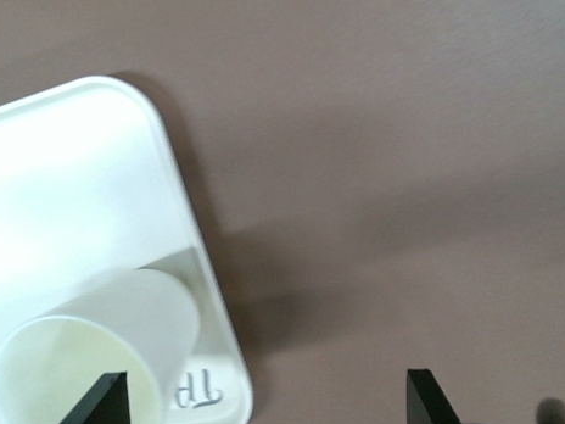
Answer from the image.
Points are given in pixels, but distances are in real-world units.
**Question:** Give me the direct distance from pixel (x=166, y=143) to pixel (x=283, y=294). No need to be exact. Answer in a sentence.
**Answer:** The 3D distance between pixel (x=166, y=143) and pixel (x=283, y=294) comes to 11 centimetres.

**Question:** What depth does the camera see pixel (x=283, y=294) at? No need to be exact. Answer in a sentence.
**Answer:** The camera sees pixel (x=283, y=294) at a depth of 27 centimetres.

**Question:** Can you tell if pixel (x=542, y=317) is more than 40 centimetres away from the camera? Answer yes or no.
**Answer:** no

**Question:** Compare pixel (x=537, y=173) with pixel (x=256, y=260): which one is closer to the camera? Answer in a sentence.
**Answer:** Comparing pixel (x=537, y=173) and pixel (x=256, y=260), the smaller distance from the camera belongs to pixel (x=537, y=173).

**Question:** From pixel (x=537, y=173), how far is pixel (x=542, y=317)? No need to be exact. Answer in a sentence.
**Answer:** The real-world distance between pixel (x=537, y=173) and pixel (x=542, y=317) is approximately 8 centimetres.

